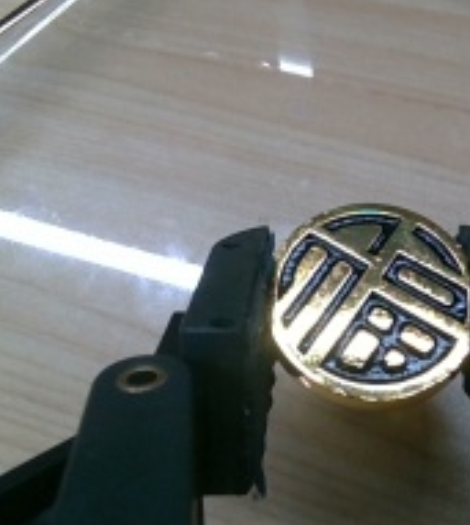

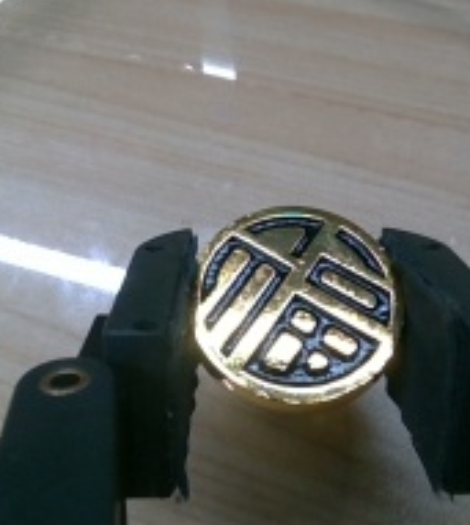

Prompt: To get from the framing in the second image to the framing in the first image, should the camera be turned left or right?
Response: left

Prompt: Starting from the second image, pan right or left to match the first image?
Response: left

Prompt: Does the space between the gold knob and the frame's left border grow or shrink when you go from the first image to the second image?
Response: shrink

